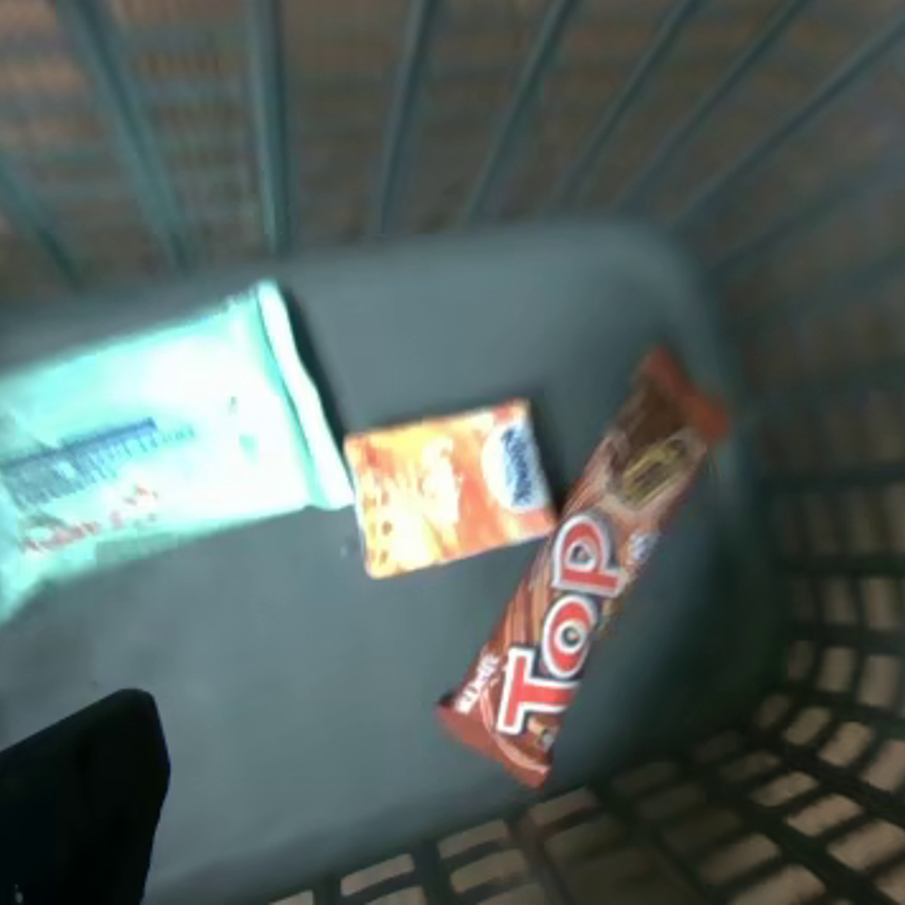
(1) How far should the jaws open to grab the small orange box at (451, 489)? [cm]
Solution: 7.2 centimetres
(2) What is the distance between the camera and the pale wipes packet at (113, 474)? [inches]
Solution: 11.2 inches
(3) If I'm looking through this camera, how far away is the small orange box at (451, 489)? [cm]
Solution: 31.1 centimetres
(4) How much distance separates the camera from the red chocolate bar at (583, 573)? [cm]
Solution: 33.8 centimetres
